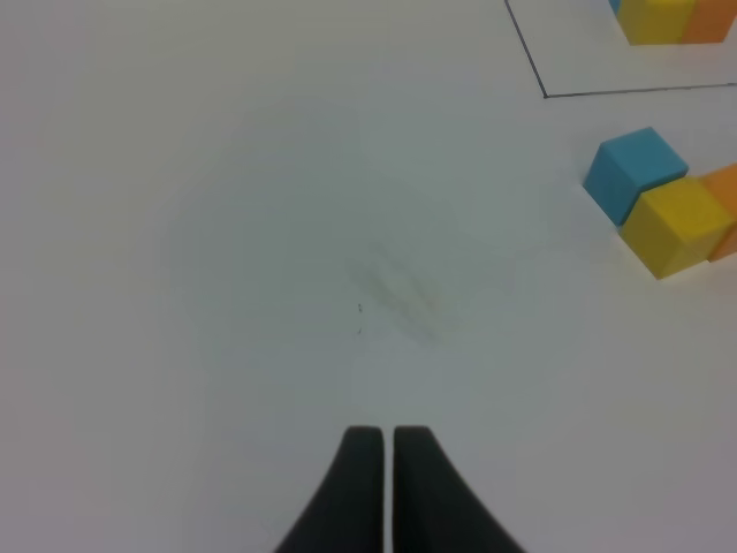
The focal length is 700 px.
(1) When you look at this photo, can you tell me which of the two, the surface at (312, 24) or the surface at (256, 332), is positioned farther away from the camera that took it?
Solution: the surface at (312, 24)
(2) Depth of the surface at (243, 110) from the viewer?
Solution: approximately 44.3 centimeters
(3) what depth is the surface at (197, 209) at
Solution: approximately 39.5 centimeters
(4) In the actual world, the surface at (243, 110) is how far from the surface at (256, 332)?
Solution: approximately 16.4 centimeters
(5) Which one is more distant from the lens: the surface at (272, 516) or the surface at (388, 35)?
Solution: the surface at (388, 35)
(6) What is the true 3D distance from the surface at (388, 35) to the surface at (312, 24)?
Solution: approximately 5.4 centimeters
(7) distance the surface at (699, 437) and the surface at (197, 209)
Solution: approximately 28.4 centimeters
